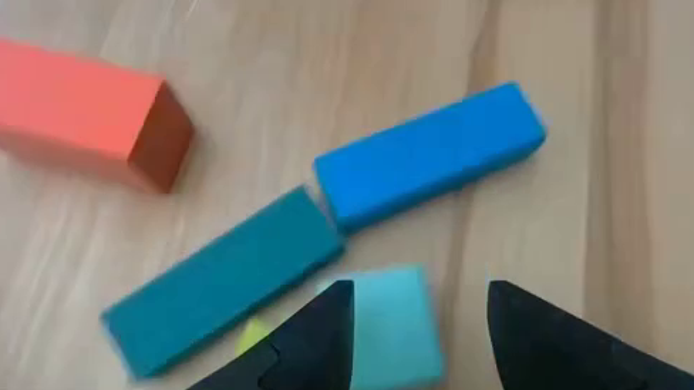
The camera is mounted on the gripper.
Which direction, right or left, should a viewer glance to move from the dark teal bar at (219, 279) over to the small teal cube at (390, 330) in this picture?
right
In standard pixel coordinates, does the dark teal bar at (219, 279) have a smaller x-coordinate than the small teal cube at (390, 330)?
yes
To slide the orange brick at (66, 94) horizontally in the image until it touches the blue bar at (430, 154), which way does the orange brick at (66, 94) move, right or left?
right
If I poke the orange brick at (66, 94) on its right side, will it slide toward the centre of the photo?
no
